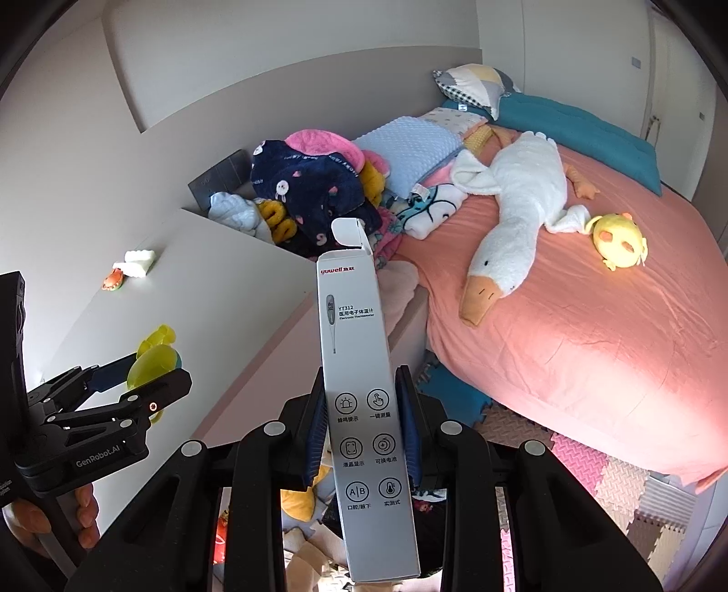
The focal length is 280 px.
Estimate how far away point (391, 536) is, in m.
0.076
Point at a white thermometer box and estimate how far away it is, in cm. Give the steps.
Pixel: (364, 410)
Edge pixels: (327, 406), (395, 397)
Span in the image = √((395 - 327)² + (406 - 397)²) = 69 px
Physical span ≈ 2.5 cm
Distance = focal length × physical span / span in the image = 280 × 2.5 / 69 = 10.1 cm
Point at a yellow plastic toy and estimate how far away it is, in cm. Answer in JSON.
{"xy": [153, 349], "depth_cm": 15.3}
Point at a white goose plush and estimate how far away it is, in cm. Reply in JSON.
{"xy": [514, 214], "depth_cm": 61.2}
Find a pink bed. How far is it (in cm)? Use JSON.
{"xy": [592, 328], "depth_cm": 50.0}
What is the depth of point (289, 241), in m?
0.559
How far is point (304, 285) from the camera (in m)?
0.307
